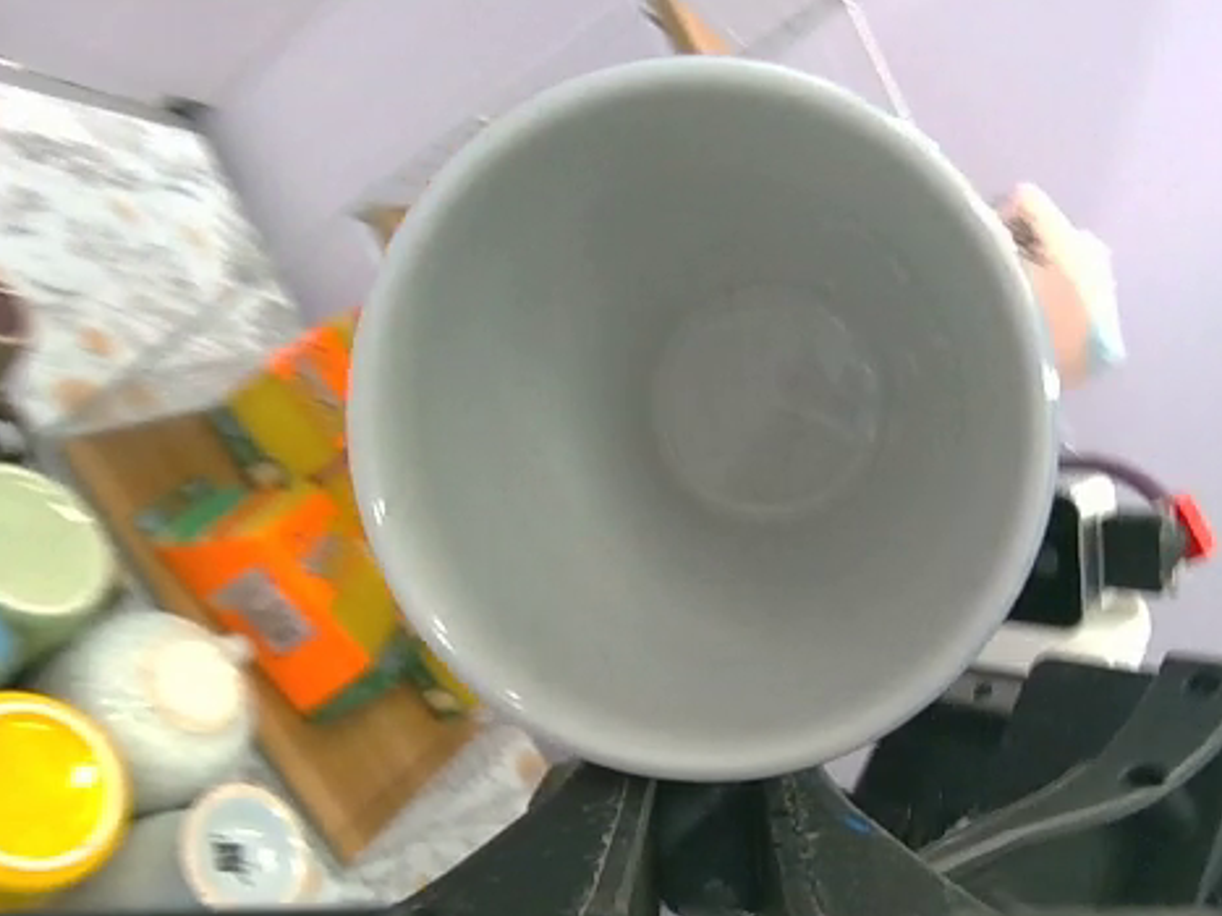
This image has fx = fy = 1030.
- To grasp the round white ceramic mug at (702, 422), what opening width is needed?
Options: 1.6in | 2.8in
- 2.8in
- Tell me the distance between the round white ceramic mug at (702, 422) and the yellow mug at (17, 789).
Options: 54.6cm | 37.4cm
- 37.4cm
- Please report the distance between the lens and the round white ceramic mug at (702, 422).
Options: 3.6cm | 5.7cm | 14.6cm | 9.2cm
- 14.6cm
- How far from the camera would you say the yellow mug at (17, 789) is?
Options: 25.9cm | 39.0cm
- 39.0cm
